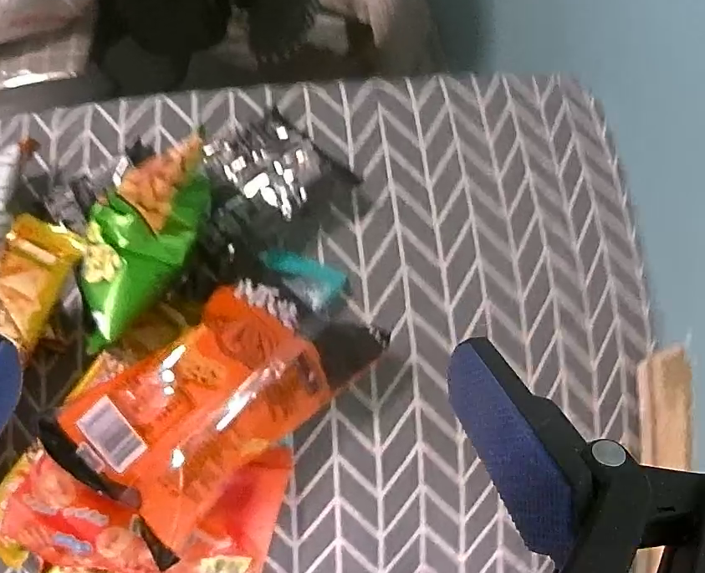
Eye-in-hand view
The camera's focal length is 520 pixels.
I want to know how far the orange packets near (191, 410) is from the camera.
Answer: Roughly 209 millimetres
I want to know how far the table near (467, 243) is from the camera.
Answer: Roughly 349 millimetres
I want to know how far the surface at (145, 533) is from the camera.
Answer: Roughly 212 millimetres
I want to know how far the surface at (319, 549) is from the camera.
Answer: Roughly 300 millimetres
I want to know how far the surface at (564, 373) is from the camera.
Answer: Roughly 343 millimetres
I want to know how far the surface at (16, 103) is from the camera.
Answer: Roughly 384 millimetres
